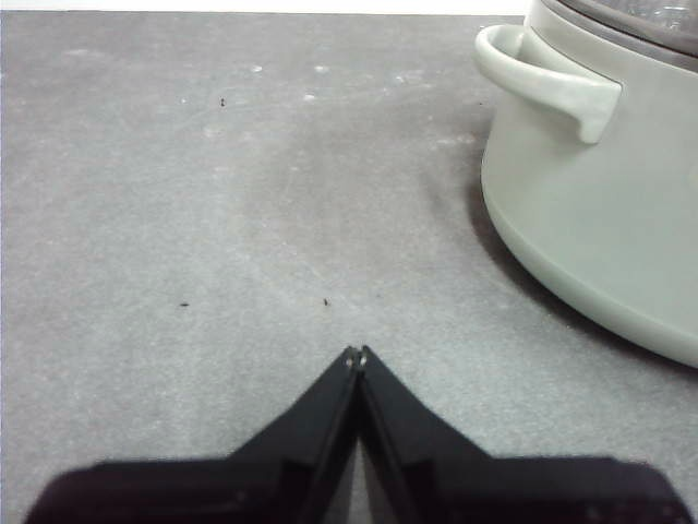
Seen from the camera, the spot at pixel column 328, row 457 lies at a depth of 3.3 inches.
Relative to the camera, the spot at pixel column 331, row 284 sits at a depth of 10.7 inches.
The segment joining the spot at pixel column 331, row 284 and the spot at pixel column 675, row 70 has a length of 7.0 inches.
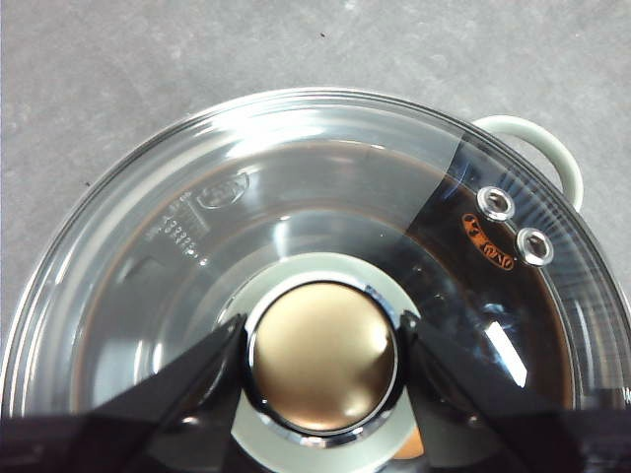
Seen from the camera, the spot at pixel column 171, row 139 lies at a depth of 8.2 inches.
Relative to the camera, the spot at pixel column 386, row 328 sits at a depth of 5.6 inches.
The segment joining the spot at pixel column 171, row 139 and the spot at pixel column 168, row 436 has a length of 5.8 inches.
